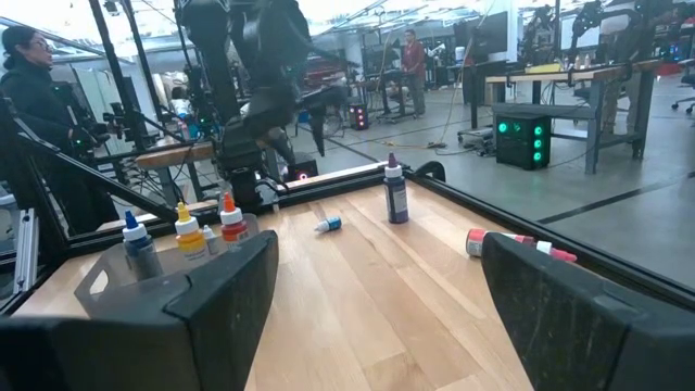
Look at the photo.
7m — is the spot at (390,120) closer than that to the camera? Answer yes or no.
Yes
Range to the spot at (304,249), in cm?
Around 56.1cm
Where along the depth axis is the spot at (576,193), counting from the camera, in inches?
Around 98.8in
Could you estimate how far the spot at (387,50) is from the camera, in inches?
Around 173.6in
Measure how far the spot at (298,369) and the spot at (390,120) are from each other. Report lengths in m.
Around 4.741m
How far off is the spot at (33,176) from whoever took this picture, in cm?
Around 61.8cm
